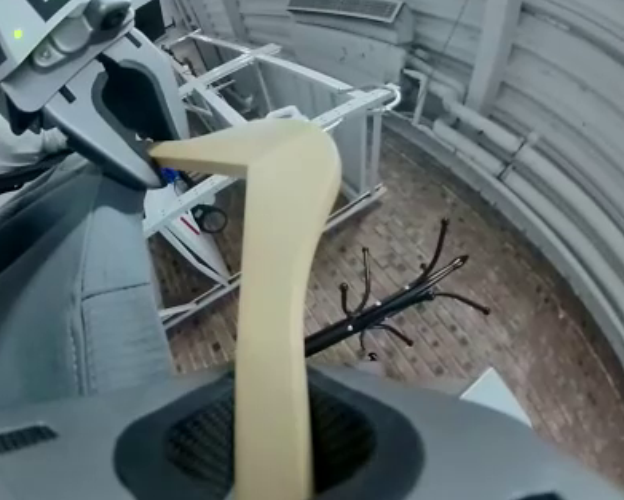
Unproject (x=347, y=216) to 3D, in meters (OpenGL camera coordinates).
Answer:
(0.187, 0.176, -1.274)

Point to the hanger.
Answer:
(276, 307)

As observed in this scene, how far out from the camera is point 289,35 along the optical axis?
2226 mm

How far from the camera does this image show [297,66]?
0.993 meters

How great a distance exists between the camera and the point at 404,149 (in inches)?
61.16

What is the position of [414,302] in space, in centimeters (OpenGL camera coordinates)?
(22.3, -11.5, -51.3)

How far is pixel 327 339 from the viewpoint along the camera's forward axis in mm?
639

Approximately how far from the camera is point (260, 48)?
47.94 inches

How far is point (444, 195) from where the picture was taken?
1362mm

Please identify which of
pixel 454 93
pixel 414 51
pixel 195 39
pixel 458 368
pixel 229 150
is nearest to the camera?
pixel 229 150

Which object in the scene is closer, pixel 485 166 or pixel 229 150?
pixel 229 150

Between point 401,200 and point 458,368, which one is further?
point 401,200

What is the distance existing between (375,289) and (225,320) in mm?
770

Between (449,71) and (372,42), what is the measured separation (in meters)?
0.541

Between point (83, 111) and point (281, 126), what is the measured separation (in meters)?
0.125

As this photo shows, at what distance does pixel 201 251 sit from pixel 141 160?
3.002ft

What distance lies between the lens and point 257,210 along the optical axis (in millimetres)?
110

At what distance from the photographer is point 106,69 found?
0.108 m
